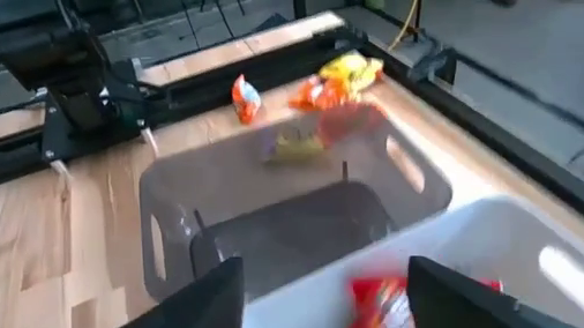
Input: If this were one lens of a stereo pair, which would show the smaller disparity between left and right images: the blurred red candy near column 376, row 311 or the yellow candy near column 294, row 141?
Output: The yellow candy.
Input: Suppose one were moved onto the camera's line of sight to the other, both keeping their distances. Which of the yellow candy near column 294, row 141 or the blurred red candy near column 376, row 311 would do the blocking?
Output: The blurred red candy.
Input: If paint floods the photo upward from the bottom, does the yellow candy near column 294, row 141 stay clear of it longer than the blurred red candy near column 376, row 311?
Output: Yes.
